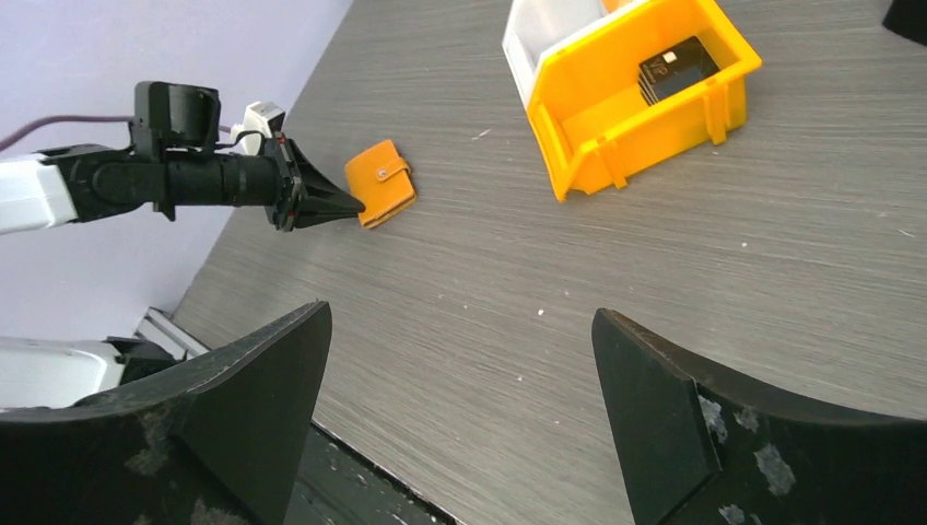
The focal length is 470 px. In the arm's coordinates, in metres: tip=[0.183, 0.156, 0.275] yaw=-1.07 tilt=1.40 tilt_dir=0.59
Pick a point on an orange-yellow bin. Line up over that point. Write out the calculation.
Orange-yellow bin: at (607, 136)
Spot straight below the gripper: (637, 433)
Error right in the picture ≈ 0.030 m, ignoring height (the point only appears left of the landing spot because of the viewpoint)
Error up in the picture ≈ 0.211 m
Picture right, in the arm's axes = (cos(yaw), sin(yaw)) = (cos(-1.07), sin(-1.07)) = (0.480, -0.877)
Picture up, in the arm's axes = (-sin(yaw), cos(yaw)) = (0.877, 0.480)
Move = error right × picture right + error up × picture up = 0.030 × (0.480, -0.877) + 0.211 × (0.877, 0.480) = (0.199, 0.075) m
New position = tip + move = (0.183, 0.156) + (0.199, 0.075) = (0.382, 0.231) m
Length of the move = √(0.199² + 0.075²) = 0.213 m
Lined up already (within 0.02 m)? 0.213 ≥ 0.02, so no
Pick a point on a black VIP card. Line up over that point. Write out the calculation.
Black VIP card: at (680, 66)
Spot straight below the gripper: (637, 433)
Error right in the picture ≈ 0.098 m
Error up in the picture ≈ 0.301 m
Picture right, in the arm's axes = (cos(yaw), sin(yaw)) = (cos(-1.07), sin(-1.07)) = (0.480, -0.877)
Picture up, in the arm's axes = (-sin(yaw), cos(yaw)) = (0.877, 0.480)
Move = error right × picture right + error up × picture up = 0.098 × (0.480, -0.877) + 0.301 × (0.877, 0.480) = (0.311, 0.059) m
New position = tip + move = (0.183, 0.156) + (0.311, 0.059) = (0.494, 0.215) m
Length of the move = √(0.311² + 0.059²) = 0.317 m
Lined up already (within 0.02 m)? 0.317 ≥ 0.02, so no
